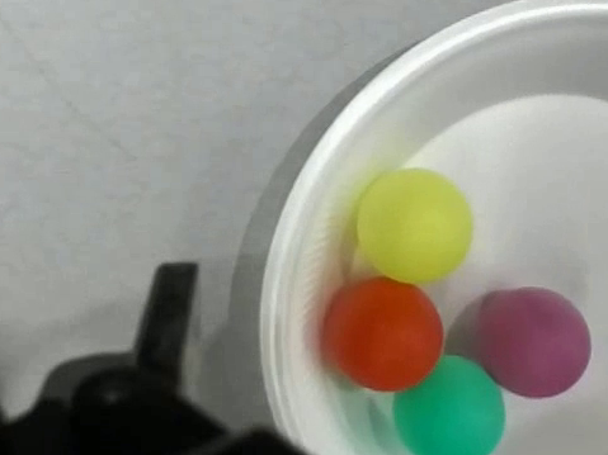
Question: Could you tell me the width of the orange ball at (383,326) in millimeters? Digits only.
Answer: 41

